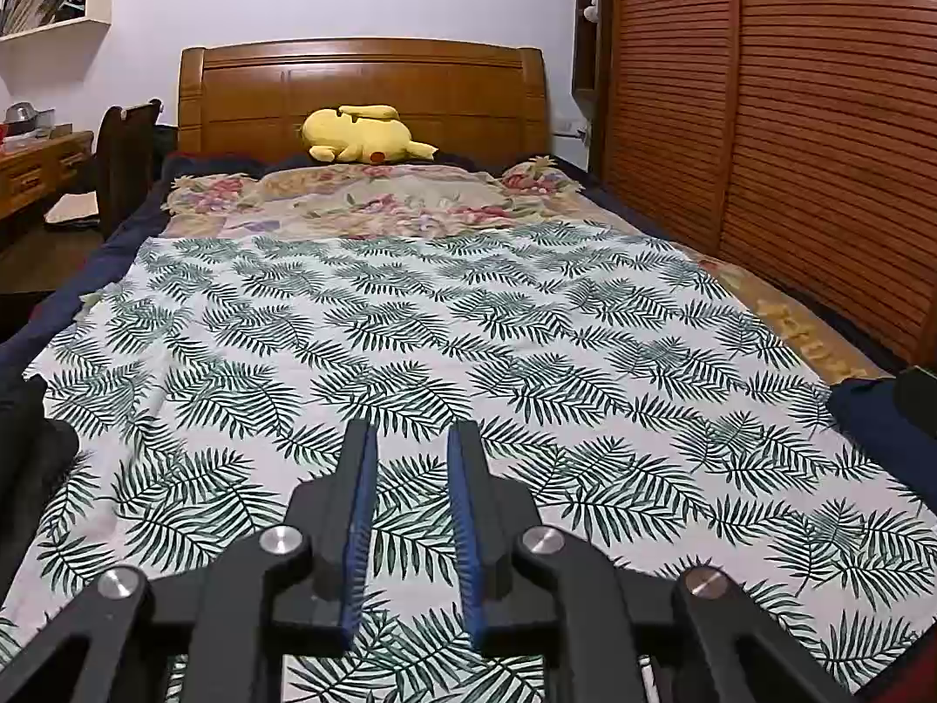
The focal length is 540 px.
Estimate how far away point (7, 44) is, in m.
1.558
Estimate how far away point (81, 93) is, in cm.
182.2
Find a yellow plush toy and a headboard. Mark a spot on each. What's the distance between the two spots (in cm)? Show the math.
Yellow plush toy: at (363, 134), depth: about 179.3 cm
Headboard: at (363, 82), depth: about 192.9 cm
Gap in the image plane: about 26.1 cm
Depth gap = 192.9 - 179.3 = 13.6 cm
Straight-line distance = sqrt(gap in the image plane^2 + depth gap^2) = sqrt(26.1^2 + 13.6^2) = 29.4 cm
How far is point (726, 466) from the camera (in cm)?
51.6
